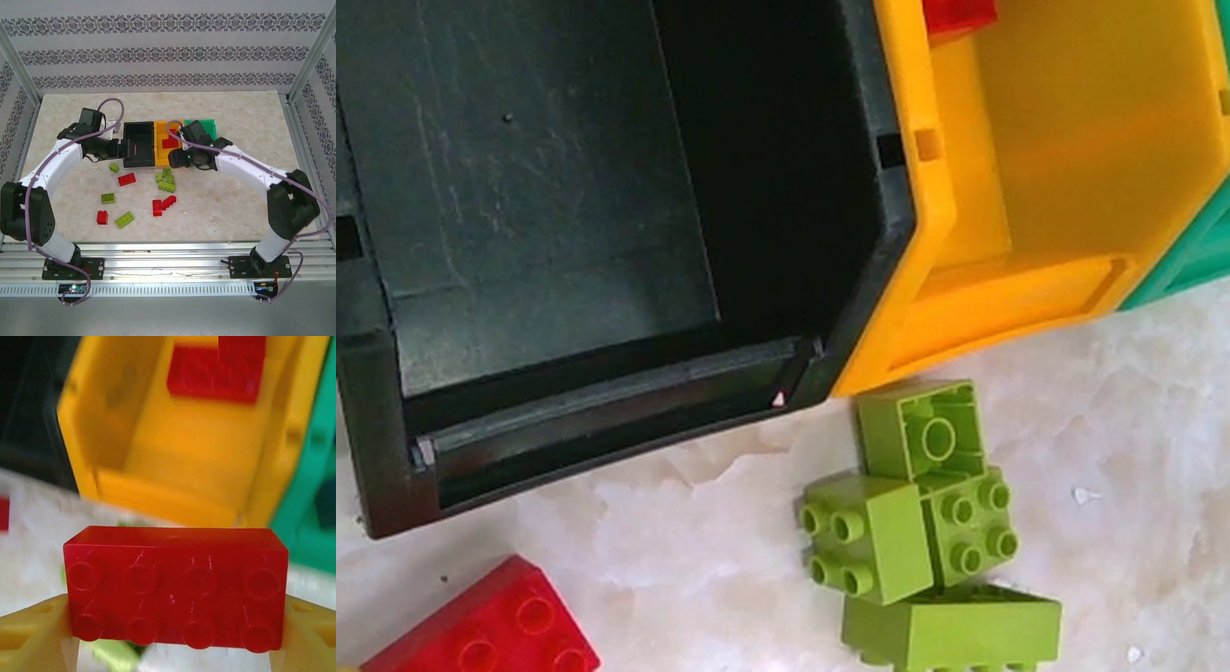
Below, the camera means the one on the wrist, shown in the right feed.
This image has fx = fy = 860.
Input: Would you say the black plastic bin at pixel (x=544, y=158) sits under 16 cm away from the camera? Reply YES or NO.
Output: NO.
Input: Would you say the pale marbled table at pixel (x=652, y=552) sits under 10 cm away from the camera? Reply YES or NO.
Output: NO.
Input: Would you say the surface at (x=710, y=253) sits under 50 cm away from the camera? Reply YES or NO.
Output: YES.
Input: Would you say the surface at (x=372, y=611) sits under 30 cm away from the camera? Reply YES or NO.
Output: YES.
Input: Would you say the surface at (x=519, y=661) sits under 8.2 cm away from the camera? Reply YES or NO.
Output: NO.
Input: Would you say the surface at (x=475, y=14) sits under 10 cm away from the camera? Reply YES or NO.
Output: NO.
